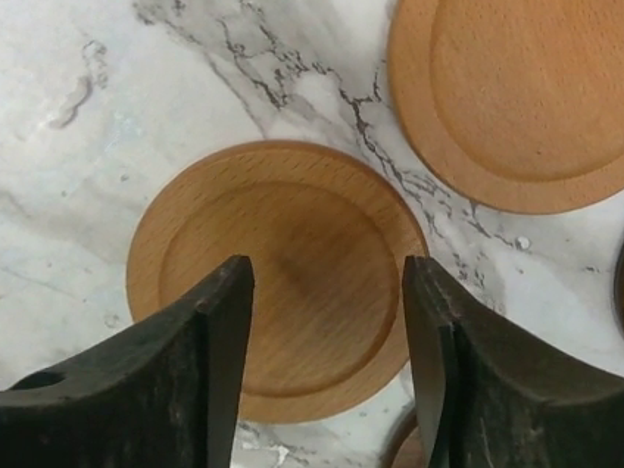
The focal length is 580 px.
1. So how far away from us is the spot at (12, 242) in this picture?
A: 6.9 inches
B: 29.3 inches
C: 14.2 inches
A
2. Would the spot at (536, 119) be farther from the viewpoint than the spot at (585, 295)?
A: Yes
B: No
B
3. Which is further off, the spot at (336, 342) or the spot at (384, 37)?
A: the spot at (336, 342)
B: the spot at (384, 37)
A
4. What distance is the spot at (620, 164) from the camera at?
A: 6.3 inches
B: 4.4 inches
A
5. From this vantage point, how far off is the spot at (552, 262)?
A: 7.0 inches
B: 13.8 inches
A
